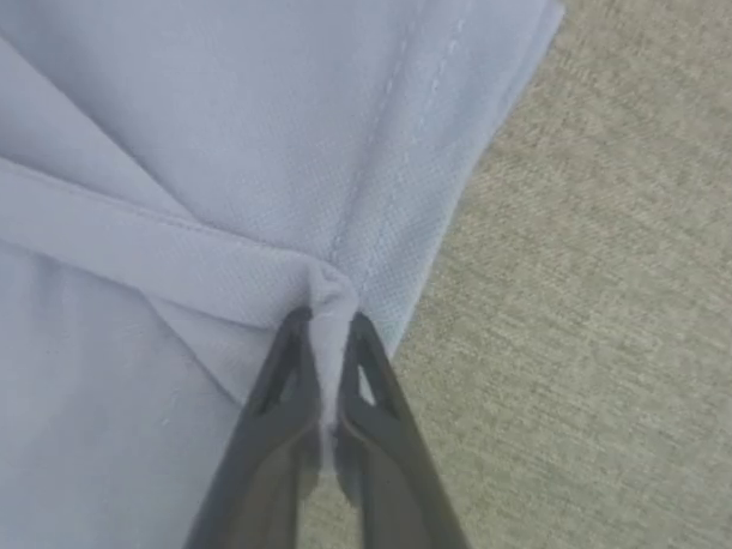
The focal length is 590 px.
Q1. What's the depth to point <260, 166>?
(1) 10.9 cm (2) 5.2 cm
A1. 1

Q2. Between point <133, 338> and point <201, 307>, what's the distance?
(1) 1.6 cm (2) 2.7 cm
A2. 1

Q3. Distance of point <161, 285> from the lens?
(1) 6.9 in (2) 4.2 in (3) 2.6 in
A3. 2

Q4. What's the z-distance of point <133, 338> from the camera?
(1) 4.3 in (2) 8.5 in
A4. 1

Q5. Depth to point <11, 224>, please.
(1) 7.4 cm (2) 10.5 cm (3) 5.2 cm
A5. 2

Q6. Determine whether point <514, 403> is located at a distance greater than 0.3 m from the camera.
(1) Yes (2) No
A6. 2

